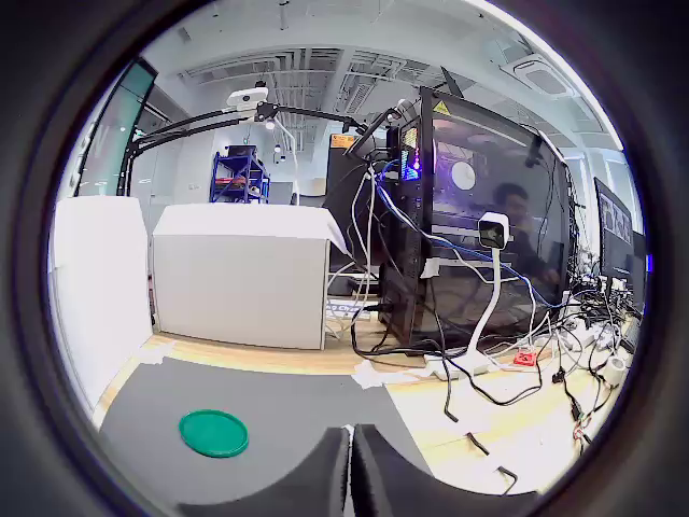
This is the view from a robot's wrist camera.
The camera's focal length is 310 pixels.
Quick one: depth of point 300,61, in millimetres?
2561 mm
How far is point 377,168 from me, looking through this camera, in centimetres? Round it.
59 cm
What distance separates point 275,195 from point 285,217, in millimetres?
4056 mm
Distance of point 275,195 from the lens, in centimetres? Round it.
433 cm
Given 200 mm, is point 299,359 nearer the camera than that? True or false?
false
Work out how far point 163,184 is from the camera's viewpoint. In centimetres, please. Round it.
338 cm
